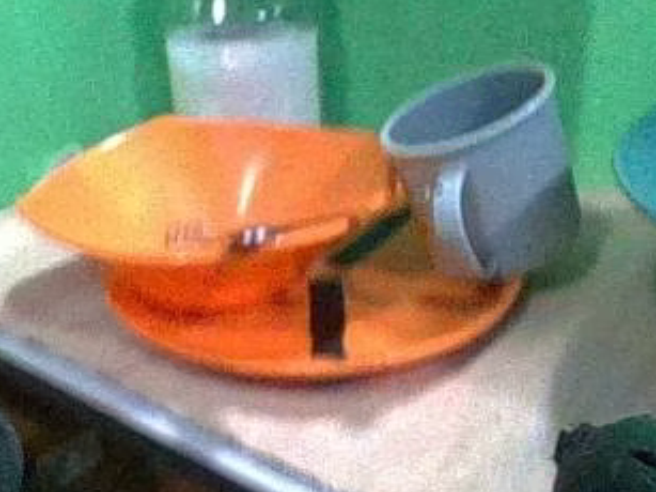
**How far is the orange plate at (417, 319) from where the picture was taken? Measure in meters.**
0.388 meters

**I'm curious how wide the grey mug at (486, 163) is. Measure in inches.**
2.9 inches

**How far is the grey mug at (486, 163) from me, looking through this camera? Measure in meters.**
0.360 meters

